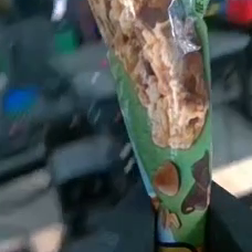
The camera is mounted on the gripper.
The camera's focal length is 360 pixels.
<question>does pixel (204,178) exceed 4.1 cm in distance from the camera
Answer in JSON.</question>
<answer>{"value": true}</answer>
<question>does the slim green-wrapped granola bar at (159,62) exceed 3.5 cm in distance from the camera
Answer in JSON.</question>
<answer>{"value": true}</answer>
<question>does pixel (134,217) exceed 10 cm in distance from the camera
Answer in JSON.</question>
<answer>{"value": false}</answer>
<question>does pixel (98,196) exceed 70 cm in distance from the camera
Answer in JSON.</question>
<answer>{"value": false}</answer>
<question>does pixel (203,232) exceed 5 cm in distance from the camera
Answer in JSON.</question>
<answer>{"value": true}</answer>
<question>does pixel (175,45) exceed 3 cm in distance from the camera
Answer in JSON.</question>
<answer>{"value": true}</answer>
